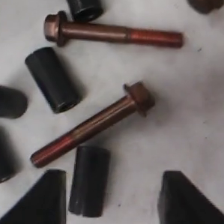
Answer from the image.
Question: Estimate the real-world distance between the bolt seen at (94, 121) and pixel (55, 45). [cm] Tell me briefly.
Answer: Going straight from the bolt seen at (94, 121) to pixel (55, 45) covers 5.3 cm.

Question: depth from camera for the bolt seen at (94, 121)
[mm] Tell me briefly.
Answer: The camera is separated from the bolt seen at (94, 121) by 196 mm.

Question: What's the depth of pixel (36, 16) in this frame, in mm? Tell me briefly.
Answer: Relative to the camera, pixel (36, 16) sits at a depth of 218 mm.

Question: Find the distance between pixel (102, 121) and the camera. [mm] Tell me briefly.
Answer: Seen from the camera, pixel (102, 121) lies at a depth of 195 mm.

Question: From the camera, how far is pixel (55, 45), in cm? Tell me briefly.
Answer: Along the camera's viewing axis, pixel (55, 45) is 21.4 cm out.

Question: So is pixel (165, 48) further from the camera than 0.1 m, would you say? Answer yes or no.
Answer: Yes.

